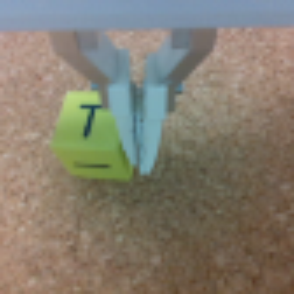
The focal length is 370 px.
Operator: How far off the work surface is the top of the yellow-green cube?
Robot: 4.7 centimeters
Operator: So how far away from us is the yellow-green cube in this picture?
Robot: 16.7 centimeters
